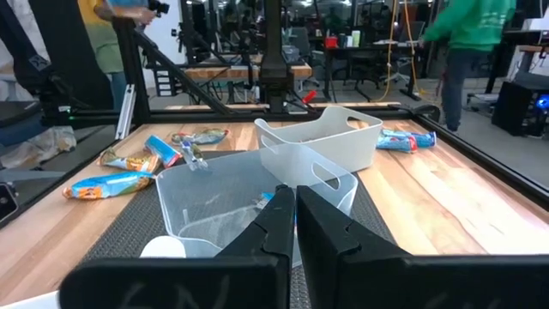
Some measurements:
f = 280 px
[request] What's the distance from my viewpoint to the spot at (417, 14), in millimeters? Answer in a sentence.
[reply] The spot at (417, 14) sits 4094 millimeters from the camera.
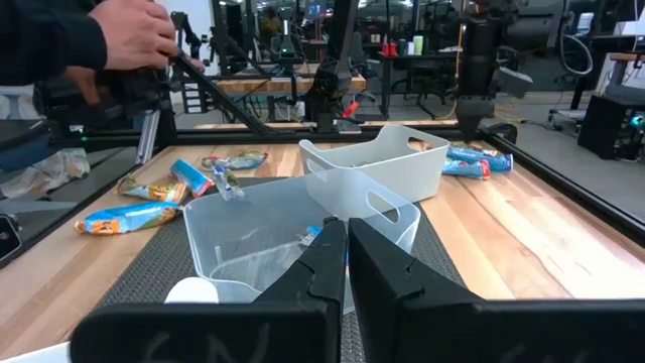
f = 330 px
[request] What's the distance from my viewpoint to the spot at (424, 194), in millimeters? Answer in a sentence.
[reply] The spot at (424, 194) sits 485 millimeters from the camera.
